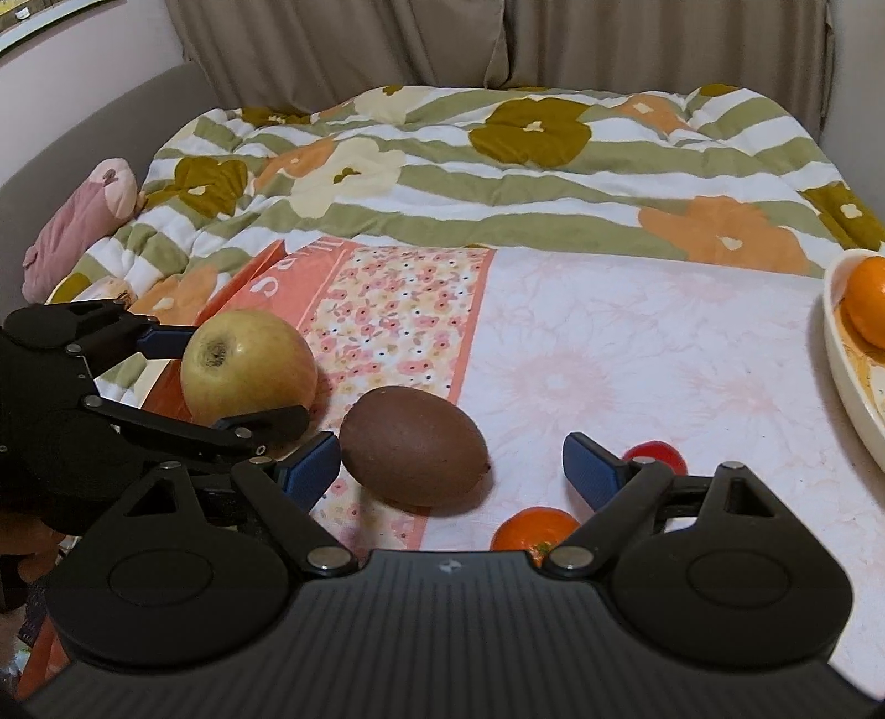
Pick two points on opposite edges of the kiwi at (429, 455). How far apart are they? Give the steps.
Real size ~ 6.4 cm
Endpoints: (340, 428), (489, 474)
Size in the image = sqrt((489 - 340)**2 + (474 - 428)**2) = 156 px
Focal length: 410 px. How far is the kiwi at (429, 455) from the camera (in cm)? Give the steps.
Depth = focal length * real size / size in the image = 410 * 6.4 / 156 = 16.8 cm
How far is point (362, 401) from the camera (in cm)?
17.3
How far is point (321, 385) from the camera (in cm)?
22.3
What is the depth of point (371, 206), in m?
0.69
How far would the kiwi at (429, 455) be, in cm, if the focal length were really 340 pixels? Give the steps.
Depth = focal length * real size / size in the image = 340 * 6.4 / 156 = 13.9 cm
